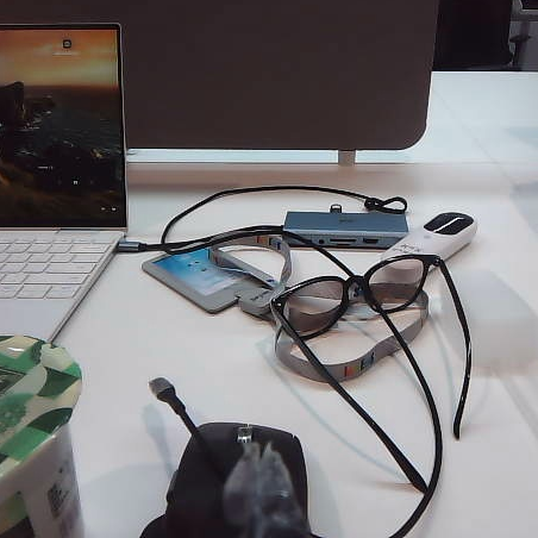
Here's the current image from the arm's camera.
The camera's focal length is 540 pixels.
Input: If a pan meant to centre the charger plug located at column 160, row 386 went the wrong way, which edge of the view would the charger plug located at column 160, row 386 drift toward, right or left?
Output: left
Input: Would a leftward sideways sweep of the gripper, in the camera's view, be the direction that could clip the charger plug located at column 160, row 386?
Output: yes
